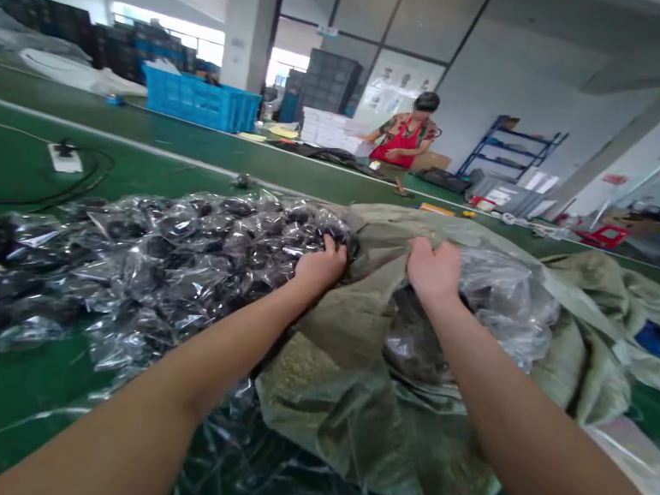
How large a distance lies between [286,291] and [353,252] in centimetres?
20.4

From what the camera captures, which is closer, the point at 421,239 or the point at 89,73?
the point at 421,239

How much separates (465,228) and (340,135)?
5.811ft

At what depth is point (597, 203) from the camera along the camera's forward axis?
15.246 ft

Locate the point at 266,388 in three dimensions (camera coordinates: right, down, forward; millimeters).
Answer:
(-71, 215, 325)

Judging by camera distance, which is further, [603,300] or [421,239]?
[603,300]

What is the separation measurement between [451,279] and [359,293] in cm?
11.7

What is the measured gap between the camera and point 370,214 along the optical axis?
50.6cm

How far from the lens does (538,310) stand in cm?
49.1

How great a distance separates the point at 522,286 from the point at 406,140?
6.481 feet

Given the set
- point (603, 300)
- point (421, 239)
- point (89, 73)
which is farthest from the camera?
point (89, 73)

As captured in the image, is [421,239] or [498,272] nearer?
[421,239]

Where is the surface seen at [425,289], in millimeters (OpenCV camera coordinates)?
(110, 64, 306)

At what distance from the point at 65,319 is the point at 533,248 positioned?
1.792 meters

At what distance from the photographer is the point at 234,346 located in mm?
282

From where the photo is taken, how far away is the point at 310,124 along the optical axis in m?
1.961

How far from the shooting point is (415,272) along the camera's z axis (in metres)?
0.313

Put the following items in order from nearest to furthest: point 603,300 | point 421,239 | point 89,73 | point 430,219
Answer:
point 421,239 < point 430,219 < point 603,300 < point 89,73

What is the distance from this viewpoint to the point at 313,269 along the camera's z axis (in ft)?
1.431

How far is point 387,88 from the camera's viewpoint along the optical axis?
3.841 m

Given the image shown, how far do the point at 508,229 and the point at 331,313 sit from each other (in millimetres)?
1500

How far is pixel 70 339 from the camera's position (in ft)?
1.214

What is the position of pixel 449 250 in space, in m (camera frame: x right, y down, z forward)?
(0.146, 0.004, 0.318)
